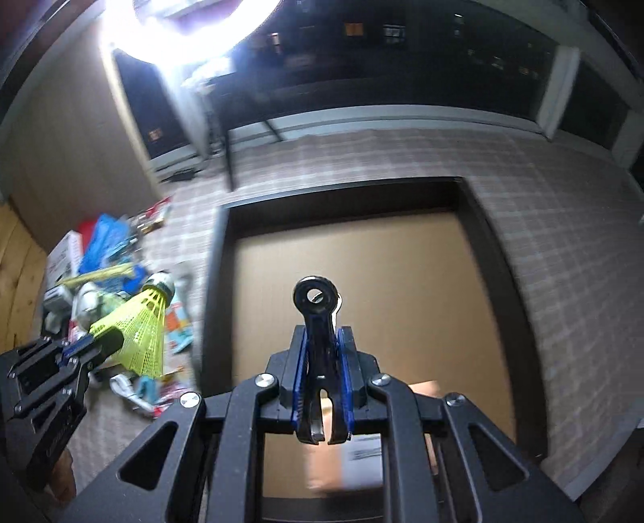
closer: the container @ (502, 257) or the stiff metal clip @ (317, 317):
the stiff metal clip
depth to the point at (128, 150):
11.0 inches
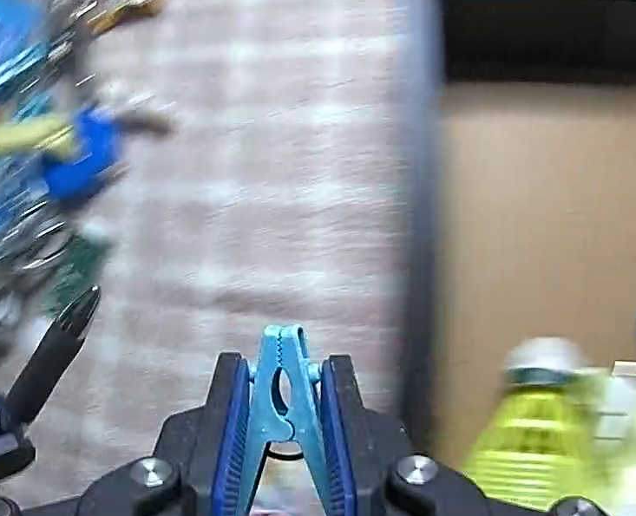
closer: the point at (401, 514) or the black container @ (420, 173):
the point at (401, 514)
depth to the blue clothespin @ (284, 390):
4.8 inches
